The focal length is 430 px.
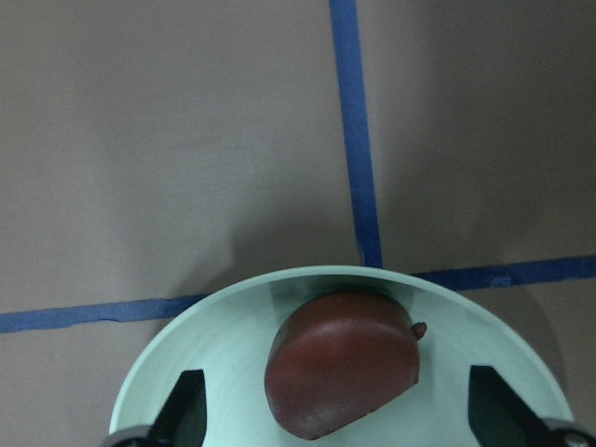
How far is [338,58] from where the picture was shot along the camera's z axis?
16.7cm

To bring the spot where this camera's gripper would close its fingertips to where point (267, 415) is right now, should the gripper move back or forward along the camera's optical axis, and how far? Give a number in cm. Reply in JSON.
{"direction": "forward", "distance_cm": 4.3}

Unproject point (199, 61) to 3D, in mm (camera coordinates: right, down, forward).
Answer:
(-40, -65, 172)

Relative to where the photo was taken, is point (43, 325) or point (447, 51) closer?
point (447, 51)

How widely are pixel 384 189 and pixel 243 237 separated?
0.207ft

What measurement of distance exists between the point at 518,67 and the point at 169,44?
0.442 feet

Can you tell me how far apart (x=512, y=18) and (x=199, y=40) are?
11.8 centimetres

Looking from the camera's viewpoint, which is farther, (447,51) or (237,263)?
(237,263)

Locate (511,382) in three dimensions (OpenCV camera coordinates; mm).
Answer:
(87, 65, 178)

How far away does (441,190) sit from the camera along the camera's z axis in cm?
17.6

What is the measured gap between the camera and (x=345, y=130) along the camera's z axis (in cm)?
17.4

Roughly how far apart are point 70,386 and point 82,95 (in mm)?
141

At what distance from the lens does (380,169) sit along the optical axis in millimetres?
176

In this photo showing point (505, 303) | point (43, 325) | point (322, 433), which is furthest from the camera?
point (43, 325)

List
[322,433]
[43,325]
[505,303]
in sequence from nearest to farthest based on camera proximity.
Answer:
[322,433]
[505,303]
[43,325]

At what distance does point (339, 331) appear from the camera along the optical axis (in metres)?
0.155

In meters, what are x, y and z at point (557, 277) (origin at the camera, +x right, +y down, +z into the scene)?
(0.108, 0.022, 0.181)

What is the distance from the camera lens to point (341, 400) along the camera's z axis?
0.517 ft

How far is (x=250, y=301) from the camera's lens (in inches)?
6.97

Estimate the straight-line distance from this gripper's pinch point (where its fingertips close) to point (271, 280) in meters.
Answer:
0.043

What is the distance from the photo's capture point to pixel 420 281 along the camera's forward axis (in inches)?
6.18

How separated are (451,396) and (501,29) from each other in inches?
6.02

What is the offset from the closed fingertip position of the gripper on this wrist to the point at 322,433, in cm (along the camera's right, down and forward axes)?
(-0.4, 2.1, 0.3)

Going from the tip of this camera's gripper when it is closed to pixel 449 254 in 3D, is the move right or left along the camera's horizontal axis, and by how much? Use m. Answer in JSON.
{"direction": "right", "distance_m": 0.050}

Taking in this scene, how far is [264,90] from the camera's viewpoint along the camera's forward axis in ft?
0.565

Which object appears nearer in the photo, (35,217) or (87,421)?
(35,217)

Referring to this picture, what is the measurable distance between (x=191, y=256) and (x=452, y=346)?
4.68 inches
